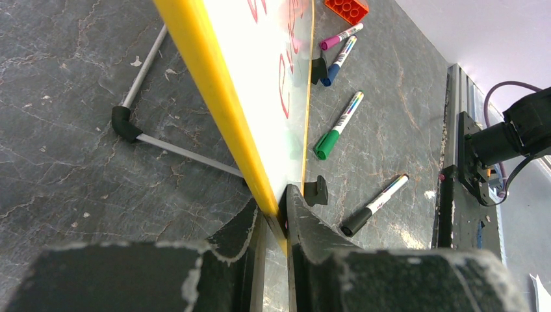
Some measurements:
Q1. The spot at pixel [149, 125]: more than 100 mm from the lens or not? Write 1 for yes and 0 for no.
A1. 1

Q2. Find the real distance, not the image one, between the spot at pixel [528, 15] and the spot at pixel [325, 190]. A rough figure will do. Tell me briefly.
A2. About 674 mm apart.

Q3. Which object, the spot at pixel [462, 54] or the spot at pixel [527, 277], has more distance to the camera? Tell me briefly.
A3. The spot at pixel [462, 54] is further.

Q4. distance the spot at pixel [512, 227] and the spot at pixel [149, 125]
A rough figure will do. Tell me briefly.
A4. 587 mm or so.

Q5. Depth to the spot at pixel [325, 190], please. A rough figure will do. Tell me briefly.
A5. Depth: 233 mm.

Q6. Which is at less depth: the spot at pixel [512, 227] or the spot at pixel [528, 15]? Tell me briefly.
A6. The spot at pixel [512, 227] is in front.

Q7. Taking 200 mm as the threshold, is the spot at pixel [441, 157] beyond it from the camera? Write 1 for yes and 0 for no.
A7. 1

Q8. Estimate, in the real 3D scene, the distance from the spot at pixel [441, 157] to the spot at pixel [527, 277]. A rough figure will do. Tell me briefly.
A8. They're about 228 mm apart.

